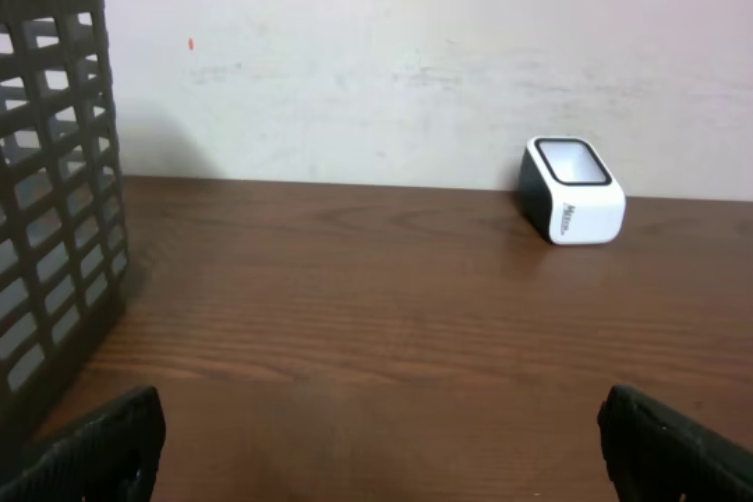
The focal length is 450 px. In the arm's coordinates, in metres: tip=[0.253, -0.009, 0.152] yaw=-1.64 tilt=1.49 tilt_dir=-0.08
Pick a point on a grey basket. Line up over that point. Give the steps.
Grey basket: at (27, 204)
Spot straight below the gripper: below the picture
Gap right in the picture ~ -0.184 m
Gap up in the picture ~ 0.152 m
Picture right, in the arm's axes = (cos(yaw), sin(yaw)) = (cos(-1.64), sin(-1.64)) = (-0.069, -0.998)
Picture up, in the arm's axes = (-sin(yaw), cos(yaw)) = (0.998, -0.069)
Move = gap right * picture right + gap up * picture up = -0.184 * (-0.069, -0.998) + 0.152 * (0.998, -0.069) = (0.164, 0.173) m
Target = tip + move = (0.253, -0.009) + (0.164, 0.173) = (0.417, 0.164) m
Length of the move = sqrt(0.164**2 + 0.173**2) = 0.238 m
Lined up before the move (within 0.02 m)? 0.238 >= 0.02, so no
